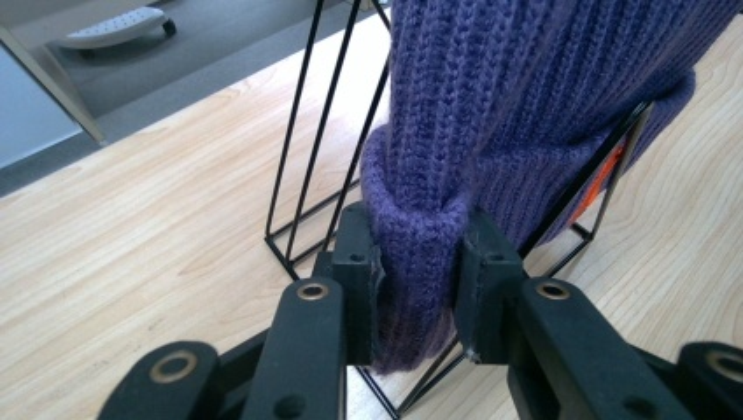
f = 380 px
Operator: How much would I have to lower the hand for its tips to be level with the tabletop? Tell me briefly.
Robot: I'd estimate 15.6 centimetres.
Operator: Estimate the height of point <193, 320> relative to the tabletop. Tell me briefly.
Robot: Its height is 0.0 centimetres.
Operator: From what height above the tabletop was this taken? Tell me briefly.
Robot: It's 25.3 centimetres up.
